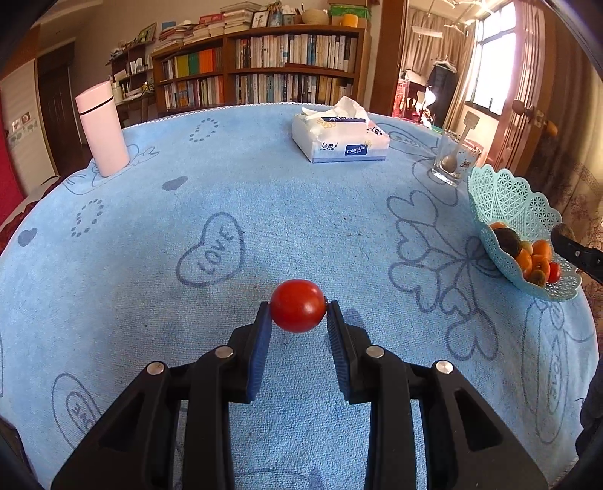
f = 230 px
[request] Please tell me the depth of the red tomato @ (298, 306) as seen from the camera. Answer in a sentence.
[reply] The red tomato @ (298, 306) has a depth from the camera of 0.108 metres.
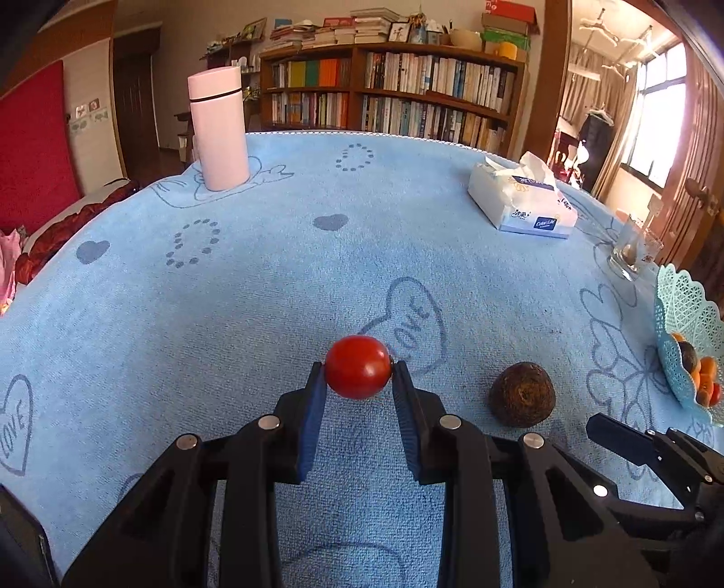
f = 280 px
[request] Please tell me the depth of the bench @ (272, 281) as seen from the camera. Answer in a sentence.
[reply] The bench @ (272, 281) has a depth from the camera of 0.192 metres.
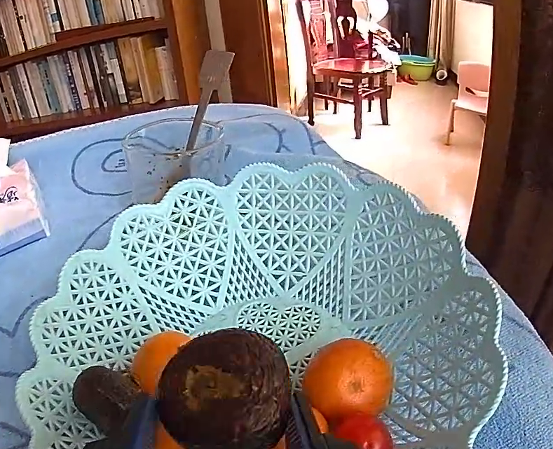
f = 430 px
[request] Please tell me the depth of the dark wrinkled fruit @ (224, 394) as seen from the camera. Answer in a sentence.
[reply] The dark wrinkled fruit @ (224, 394) has a depth from the camera of 0.104 metres.
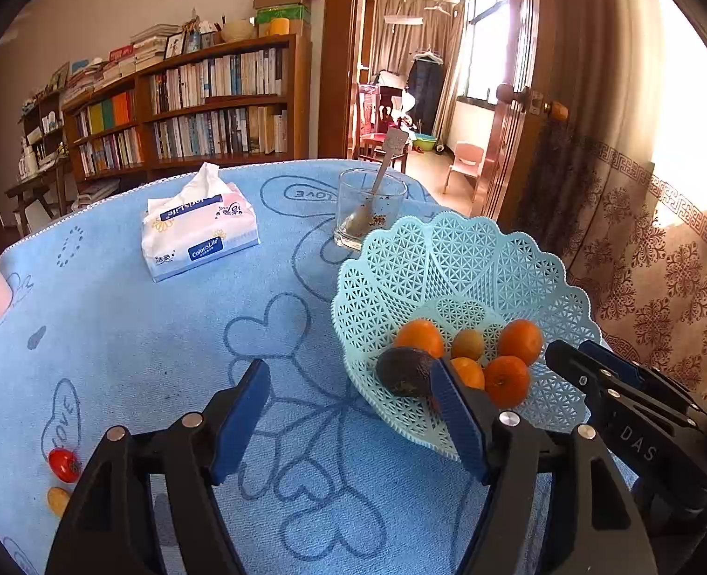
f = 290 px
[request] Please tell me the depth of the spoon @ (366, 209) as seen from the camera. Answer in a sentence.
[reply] The spoon @ (366, 209) has a depth from the camera of 0.276 metres.
